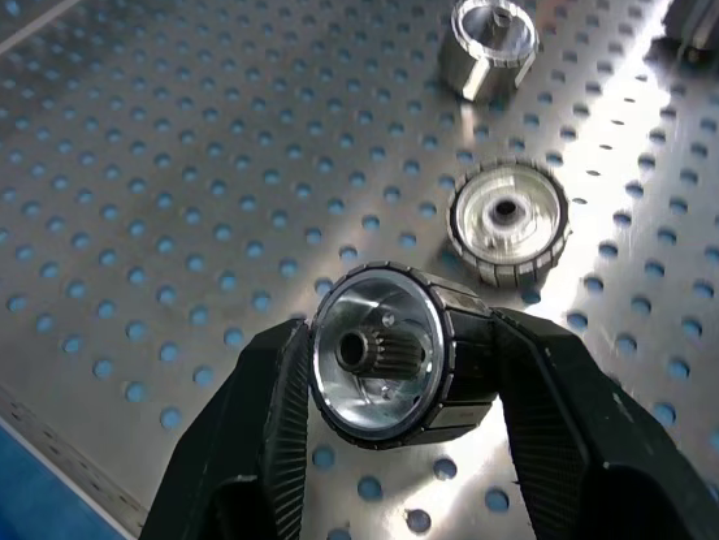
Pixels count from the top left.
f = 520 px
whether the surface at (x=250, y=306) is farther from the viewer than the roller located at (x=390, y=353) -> yes
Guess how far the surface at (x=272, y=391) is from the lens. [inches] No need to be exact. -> 3
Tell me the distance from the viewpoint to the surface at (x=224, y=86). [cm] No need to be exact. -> 24
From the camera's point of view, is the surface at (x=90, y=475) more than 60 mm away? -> yes
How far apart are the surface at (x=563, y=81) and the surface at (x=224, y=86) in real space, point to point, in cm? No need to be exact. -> 16
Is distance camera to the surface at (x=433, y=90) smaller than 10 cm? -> no
